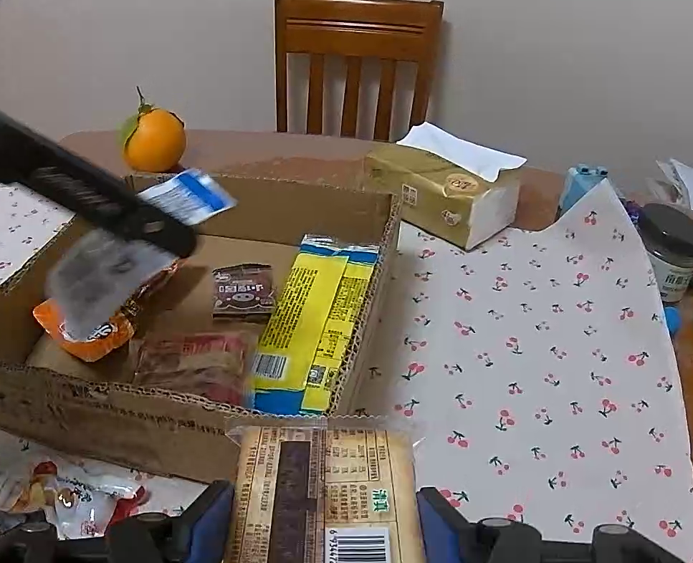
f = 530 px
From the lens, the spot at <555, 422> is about 331 millimetres away.
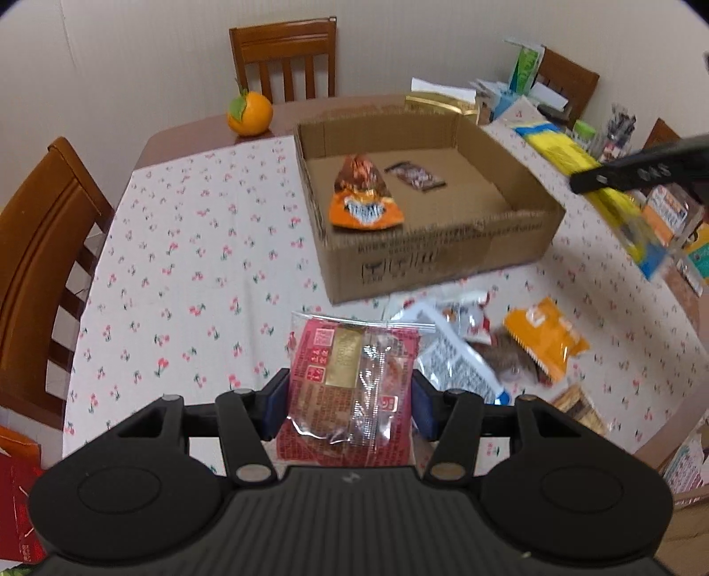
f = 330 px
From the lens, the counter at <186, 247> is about 337 millimetres away.
